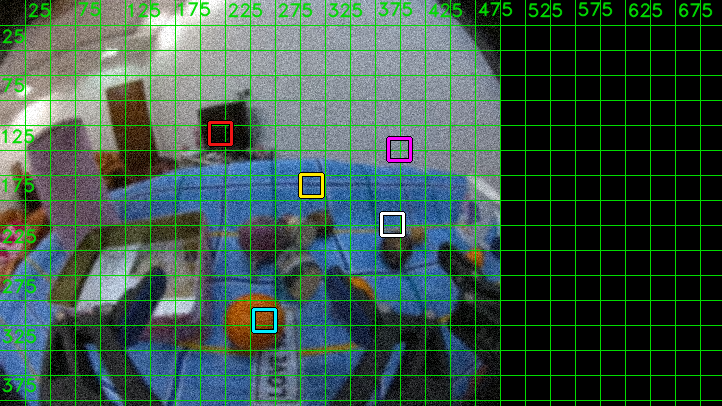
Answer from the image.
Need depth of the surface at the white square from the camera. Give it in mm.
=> 232mm
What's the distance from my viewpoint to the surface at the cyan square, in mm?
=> 120mm
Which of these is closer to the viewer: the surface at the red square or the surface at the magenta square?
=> the surface at the magenta square
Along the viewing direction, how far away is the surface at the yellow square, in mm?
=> 282mm
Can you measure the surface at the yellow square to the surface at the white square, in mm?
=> 148mm
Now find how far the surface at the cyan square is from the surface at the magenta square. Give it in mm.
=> 1273mm
